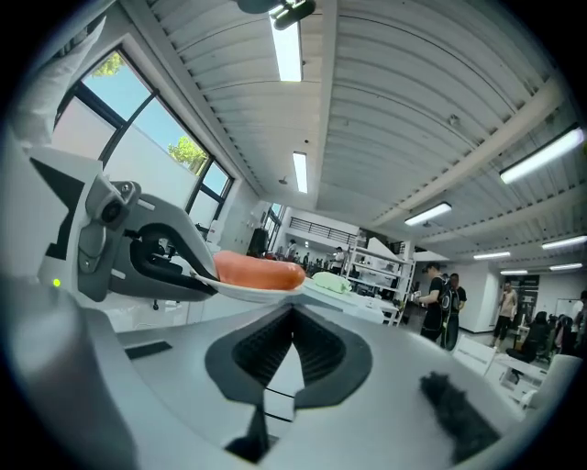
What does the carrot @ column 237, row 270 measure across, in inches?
0.9in
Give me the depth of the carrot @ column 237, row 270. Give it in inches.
4.3in
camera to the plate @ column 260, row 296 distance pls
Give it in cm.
10.0cm
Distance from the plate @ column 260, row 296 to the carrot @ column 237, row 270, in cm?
2.9cm
